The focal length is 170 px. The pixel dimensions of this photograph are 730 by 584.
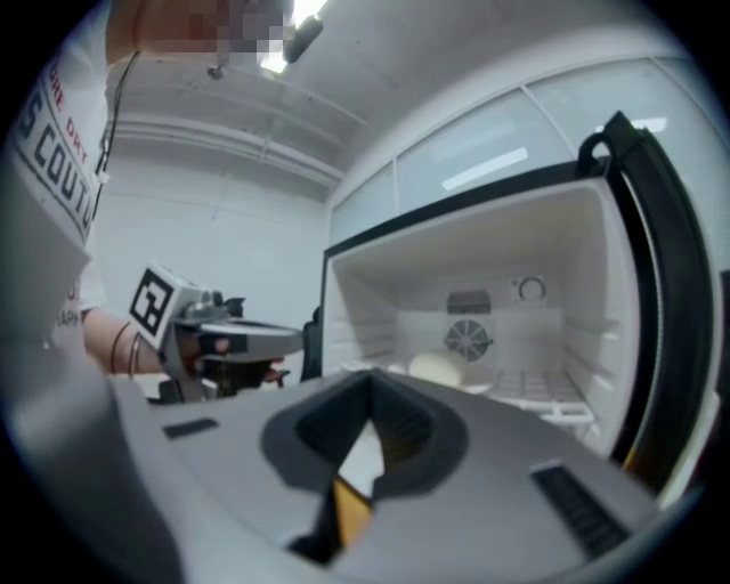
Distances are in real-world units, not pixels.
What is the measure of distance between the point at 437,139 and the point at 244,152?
6.289 feet

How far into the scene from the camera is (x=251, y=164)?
1589 mm

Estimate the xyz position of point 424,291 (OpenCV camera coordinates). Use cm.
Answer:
(13.1, 0.6, 37.9)

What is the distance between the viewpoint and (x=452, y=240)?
189 mm

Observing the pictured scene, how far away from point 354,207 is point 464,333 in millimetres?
1618

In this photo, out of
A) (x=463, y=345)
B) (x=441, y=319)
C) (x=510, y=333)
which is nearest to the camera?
(x=510, y=333)

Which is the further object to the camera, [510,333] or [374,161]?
[374,161]

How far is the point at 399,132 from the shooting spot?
119.3cm

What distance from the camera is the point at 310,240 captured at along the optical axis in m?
1.97

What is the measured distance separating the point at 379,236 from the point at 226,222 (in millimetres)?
1957

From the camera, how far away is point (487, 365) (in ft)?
0.85

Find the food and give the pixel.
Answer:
(437,367)

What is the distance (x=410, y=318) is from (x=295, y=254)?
175.4 cm

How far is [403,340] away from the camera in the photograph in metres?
0.41

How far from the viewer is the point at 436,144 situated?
0.91 meters

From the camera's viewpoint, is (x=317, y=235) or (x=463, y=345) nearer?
(x=463, y=345)

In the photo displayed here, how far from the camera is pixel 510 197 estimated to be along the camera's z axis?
4.35 inches

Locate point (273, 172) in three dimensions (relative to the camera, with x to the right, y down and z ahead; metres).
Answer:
(-1.182, -1.462, 1.762)
